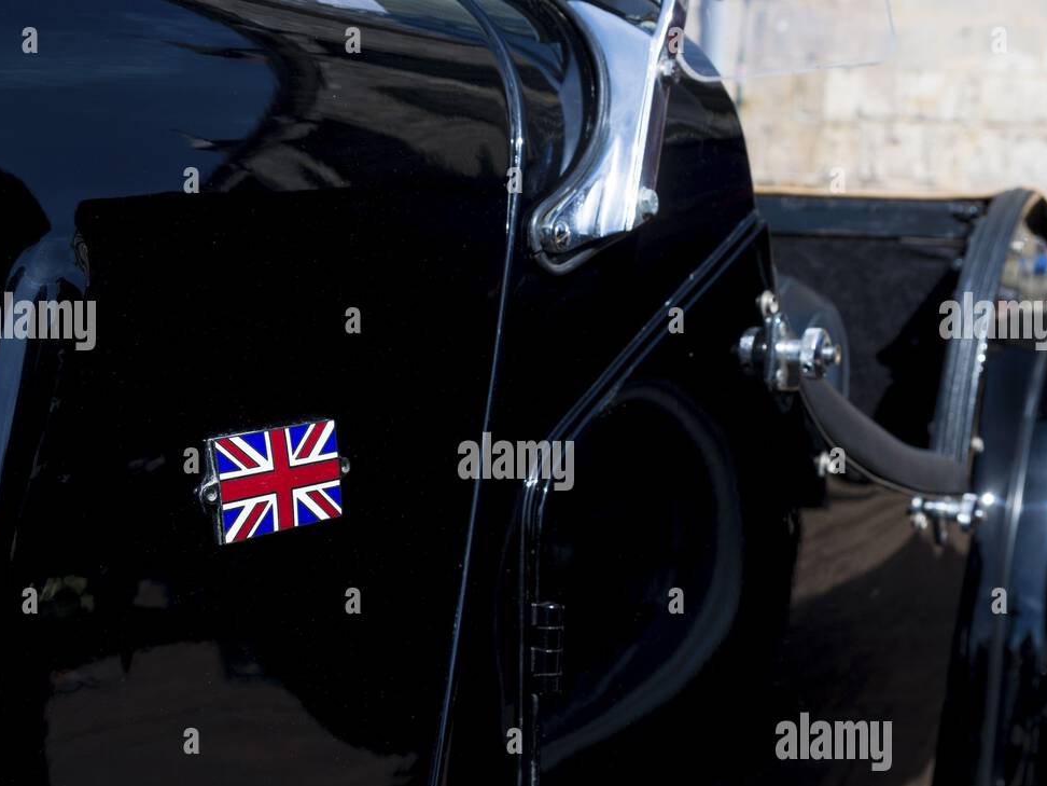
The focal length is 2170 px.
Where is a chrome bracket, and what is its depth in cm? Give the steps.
Location: (785, 350)
Opposite edges: (744, 332), (829, 368)
Size in the image = sqrt((829 - 744)^2 + (368 - 332)^2) = 92 px
True size ≈ 5.9 cm
Distance = focal length * true size / size in the image = 2170 * 5.9 / 92 = 139.2 cm
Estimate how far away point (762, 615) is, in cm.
141.1
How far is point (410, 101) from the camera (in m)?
1.143
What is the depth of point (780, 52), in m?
1.508
